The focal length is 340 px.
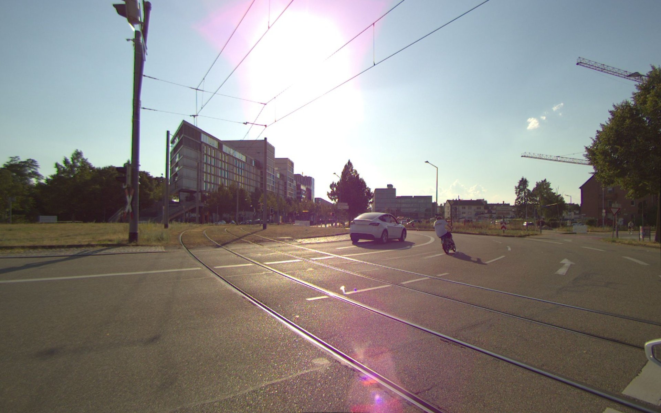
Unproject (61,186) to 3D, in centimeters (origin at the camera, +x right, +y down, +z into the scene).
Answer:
(-4658, -379, 5815)

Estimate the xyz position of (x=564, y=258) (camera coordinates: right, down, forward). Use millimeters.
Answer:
(8494, 1754, 12455)

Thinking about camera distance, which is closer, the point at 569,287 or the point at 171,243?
the point at 569,287

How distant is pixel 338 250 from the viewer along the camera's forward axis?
1293cm

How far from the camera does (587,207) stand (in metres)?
78.7

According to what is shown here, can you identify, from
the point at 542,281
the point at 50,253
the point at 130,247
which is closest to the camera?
the point at 542,281

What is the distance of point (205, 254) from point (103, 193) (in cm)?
6485

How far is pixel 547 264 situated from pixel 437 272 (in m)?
4.45

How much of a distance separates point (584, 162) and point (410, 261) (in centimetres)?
2596

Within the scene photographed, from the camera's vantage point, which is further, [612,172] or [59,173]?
[59,173]

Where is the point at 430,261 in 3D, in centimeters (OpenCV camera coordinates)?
(311, 159, 1079)

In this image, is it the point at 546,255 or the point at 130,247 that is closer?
the point at 130,247

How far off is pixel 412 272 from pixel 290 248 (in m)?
5.98

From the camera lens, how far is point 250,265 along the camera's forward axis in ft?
29.8

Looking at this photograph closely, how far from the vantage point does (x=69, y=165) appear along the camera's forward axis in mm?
59780

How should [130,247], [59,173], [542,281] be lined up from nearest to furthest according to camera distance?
1. [542,281]
2. [130,247]
3. [59,173]

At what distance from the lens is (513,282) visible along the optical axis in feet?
25.2

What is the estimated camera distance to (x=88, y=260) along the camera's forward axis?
943cm

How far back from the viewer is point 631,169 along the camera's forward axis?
74.4ft

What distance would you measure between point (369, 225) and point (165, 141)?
22897mm

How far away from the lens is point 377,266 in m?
9.30

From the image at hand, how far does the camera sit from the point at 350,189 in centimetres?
7562

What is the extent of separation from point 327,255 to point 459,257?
4540 millimetres
